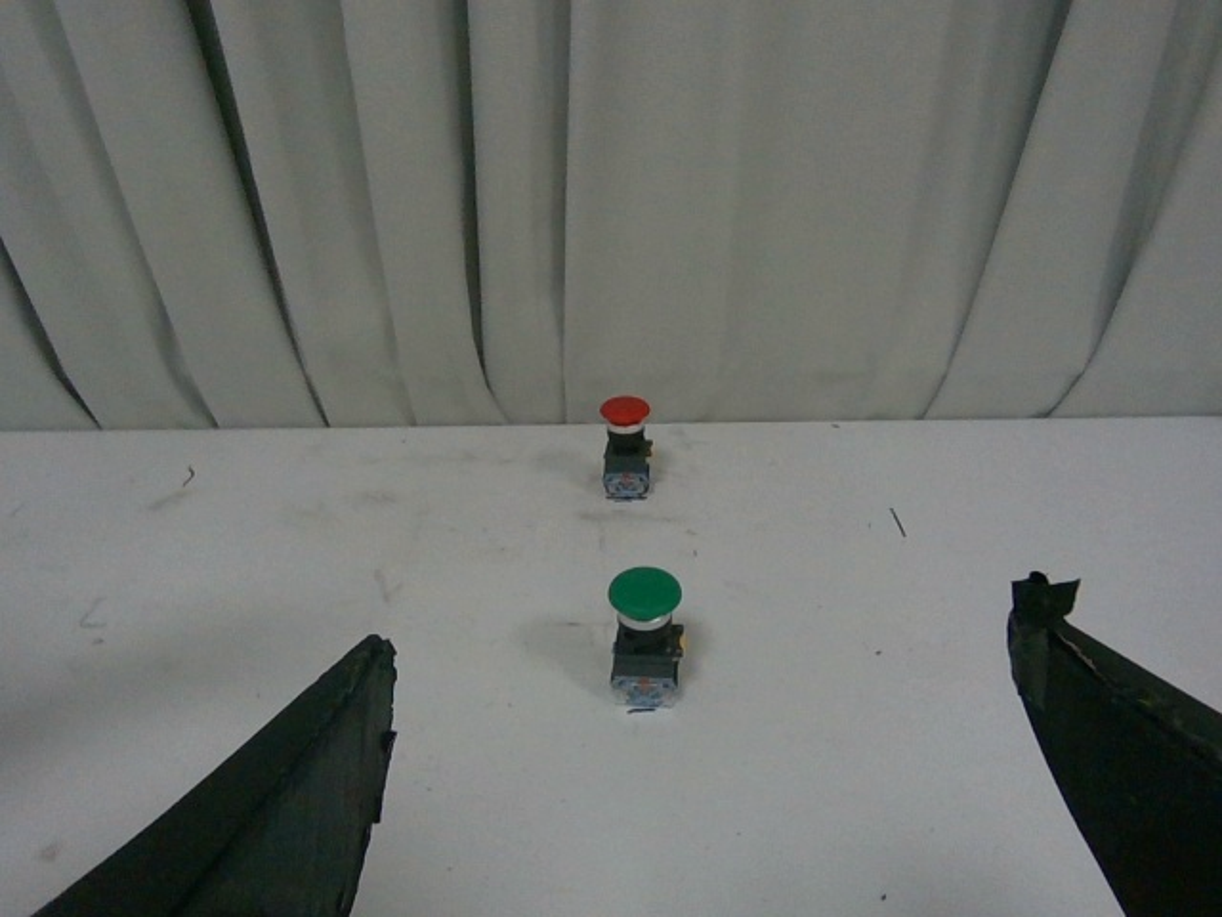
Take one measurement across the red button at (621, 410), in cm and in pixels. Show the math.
Physical size ≈ 3.8 cm
Opposite edges: (600, 410), (650, 410)
Size in the image = 650 - 600 = 50 px
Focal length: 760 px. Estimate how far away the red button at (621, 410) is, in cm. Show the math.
Distance from the camera = focal length * physical size / size in the image = 760 * 3.8 / 50 = 57.8 cm
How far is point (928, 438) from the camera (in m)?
0.685
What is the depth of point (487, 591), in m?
0.518
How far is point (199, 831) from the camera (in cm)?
6.5
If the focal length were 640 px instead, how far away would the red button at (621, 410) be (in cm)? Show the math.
Distance from the camera = focal length * physical size / size in the image = 640 * 3.8 / 50 = 48.6 cm
